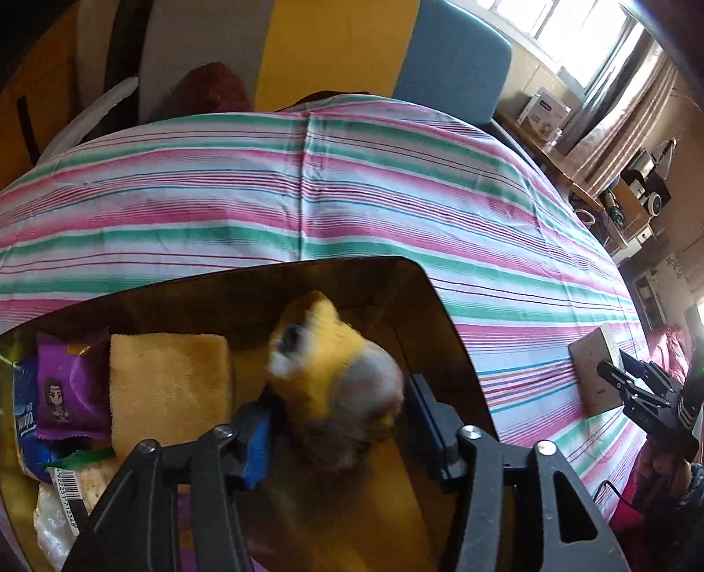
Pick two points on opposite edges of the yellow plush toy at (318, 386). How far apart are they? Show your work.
Real span ~ 4.0 cm
Edges: (287, 412), (372, 342)
Span in pixels = sqrt((372 - 287)**2 + (412 - 342)**2) = 110 px
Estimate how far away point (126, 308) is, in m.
0.10
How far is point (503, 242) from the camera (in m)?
0.28
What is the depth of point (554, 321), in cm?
24.5
